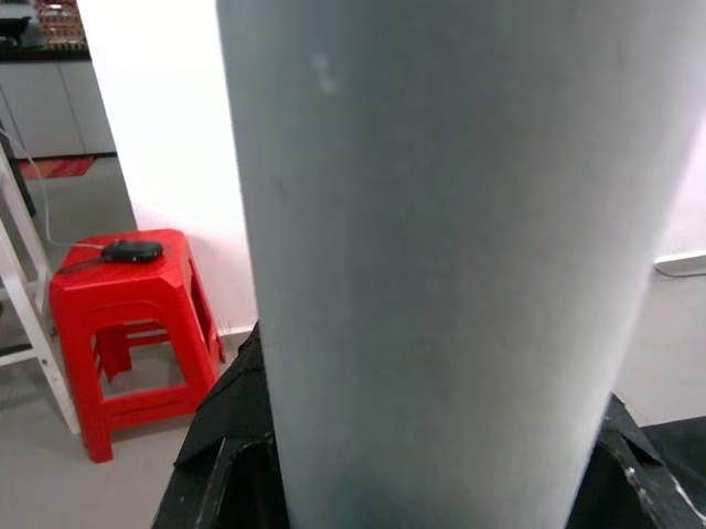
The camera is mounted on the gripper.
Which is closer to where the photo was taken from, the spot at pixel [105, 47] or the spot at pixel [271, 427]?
The spot at pixel [271, 427].
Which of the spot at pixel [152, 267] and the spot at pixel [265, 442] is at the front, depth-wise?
The spot at pixel [265, 442].
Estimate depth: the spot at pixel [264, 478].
0.062 metres.
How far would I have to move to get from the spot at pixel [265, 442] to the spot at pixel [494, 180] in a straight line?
0.045 metres.
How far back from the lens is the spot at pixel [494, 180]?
0.044 metres.
